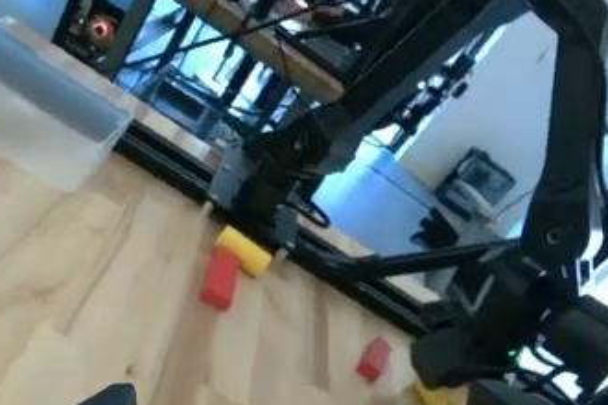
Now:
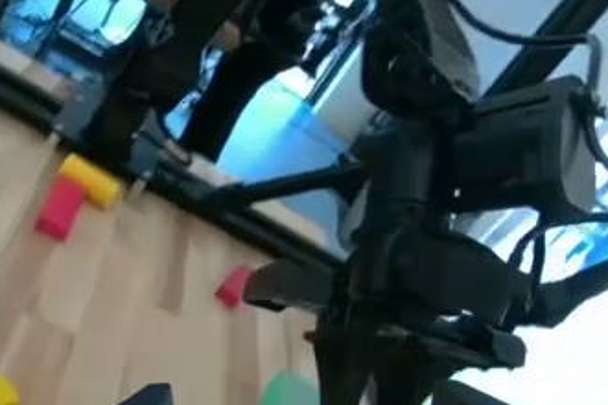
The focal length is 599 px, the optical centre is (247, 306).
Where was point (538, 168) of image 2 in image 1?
moved
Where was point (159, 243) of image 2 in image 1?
[303, 314]
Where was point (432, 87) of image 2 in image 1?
moved
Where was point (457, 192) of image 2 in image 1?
moved
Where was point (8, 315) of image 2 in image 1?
[189, 389]
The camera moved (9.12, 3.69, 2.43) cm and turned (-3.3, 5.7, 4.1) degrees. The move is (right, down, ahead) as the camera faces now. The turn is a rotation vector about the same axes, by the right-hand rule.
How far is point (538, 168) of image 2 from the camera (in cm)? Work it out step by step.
Same point in image 1: it moved, so can't triangulate
Depth by eye ≈ 31.1 cm
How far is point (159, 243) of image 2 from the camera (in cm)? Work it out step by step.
Same point in image 1: (303, 314)
Lens distortion: small
Corrected for the turn = (303, 314) rotated by (3.3, -5.7, -4.1) degrees = (243, 278)
Shift in x = 243 - 159 = 84 px
Pixels from centre = 243 - 247 = -4 px
Depth = (focal length * move right - pixels from centre * move ahead) / shift = (599 * 9.12 - (-4) * 2.43) / 84 = (5462.88 - (-9.72)) / 84 = 5472.6 / 84 = 65.2 cm
